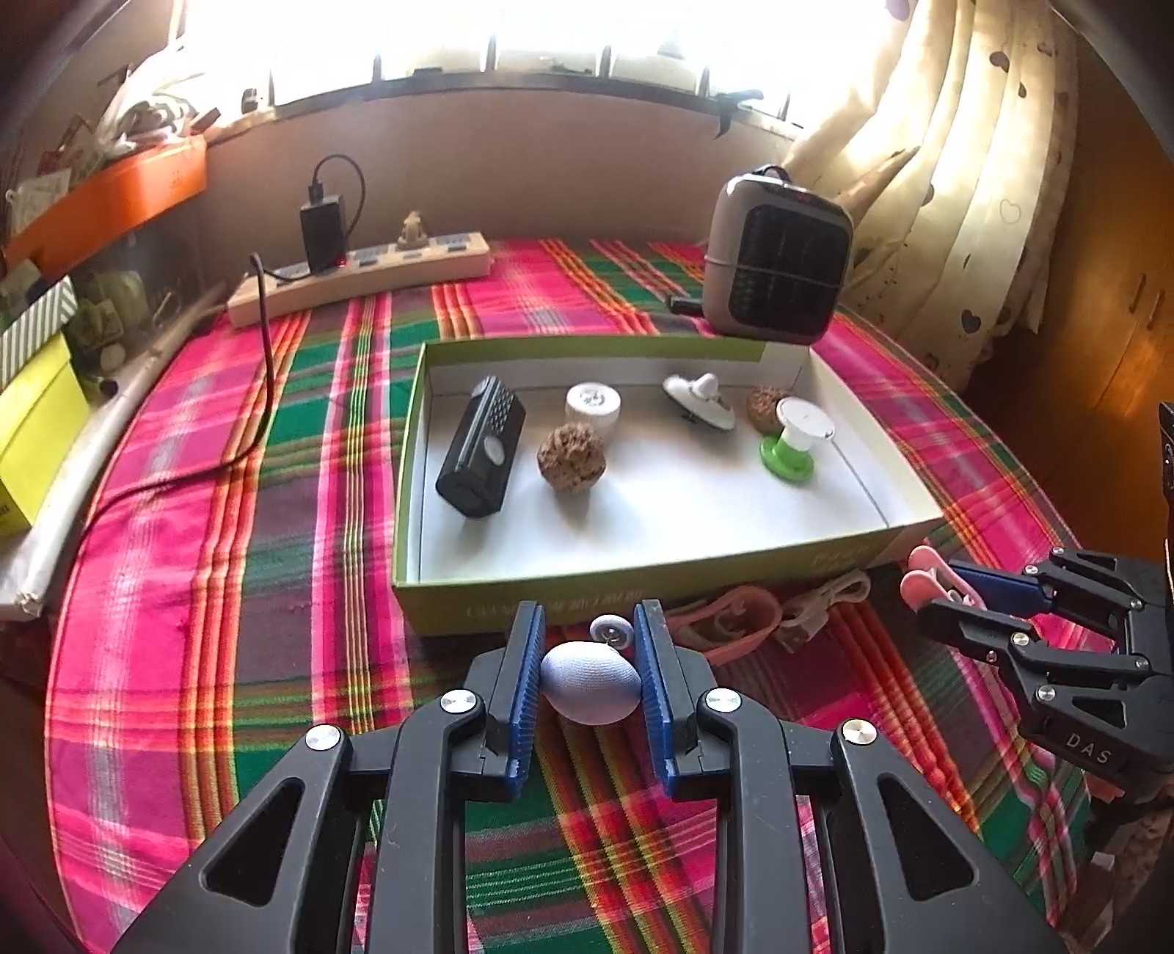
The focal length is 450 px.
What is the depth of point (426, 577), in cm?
16.3
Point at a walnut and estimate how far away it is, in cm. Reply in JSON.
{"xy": [572, 461], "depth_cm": 18.5}
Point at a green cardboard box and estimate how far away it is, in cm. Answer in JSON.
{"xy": [687, 514], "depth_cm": 20.1}
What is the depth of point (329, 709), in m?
0.127
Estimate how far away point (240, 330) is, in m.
0.298
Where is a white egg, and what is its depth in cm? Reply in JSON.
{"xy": [588, 680], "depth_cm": 10.0}
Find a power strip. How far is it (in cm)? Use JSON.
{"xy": [373, 269], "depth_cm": 32.6}
